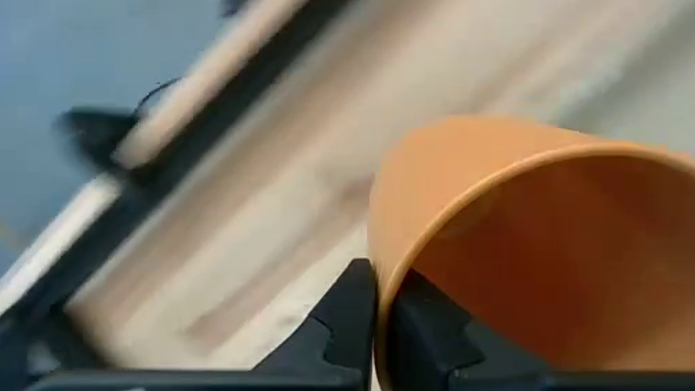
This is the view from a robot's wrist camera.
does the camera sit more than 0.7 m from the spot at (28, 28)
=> yep
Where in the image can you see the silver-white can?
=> No silver-white can in view, so I can't say.
